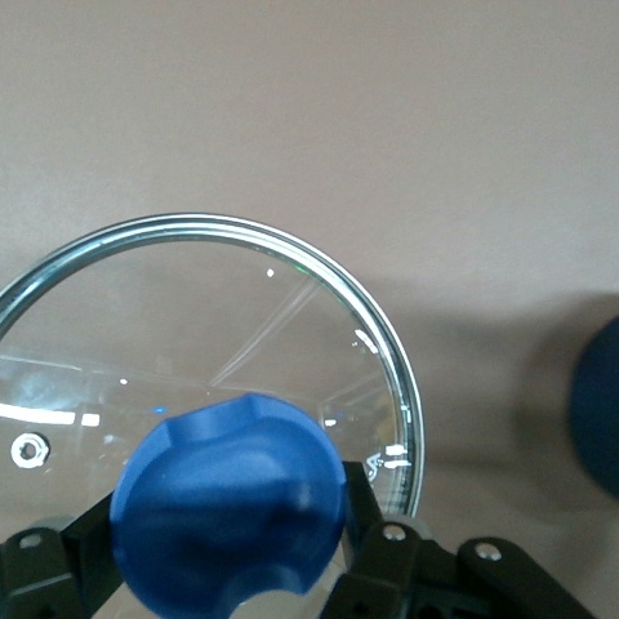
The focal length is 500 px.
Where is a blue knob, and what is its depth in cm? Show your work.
Pixel: (228, 508)
Opposite edges: (113, 543), (343, 473)
Size in pixels = √((343 − 113)² + (543 − 473)²) = 240 px
Real size ≈ 5.9 cm
Depth = focal length × real size ÷ size in pixels = 500 × 5.9 ÷ 240 = 12.3 cm
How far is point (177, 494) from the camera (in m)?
0.125
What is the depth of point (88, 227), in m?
0.331
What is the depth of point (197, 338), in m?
0.327
